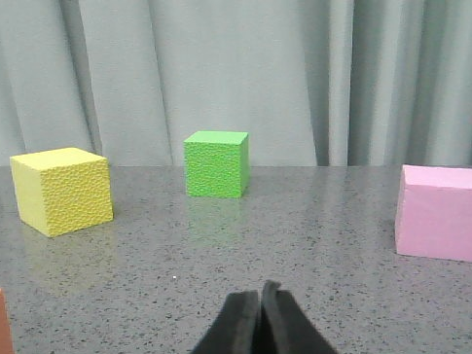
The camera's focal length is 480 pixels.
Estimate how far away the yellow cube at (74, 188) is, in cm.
42.9
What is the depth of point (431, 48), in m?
0.640
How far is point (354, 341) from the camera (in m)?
0.272
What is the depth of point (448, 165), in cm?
66.0
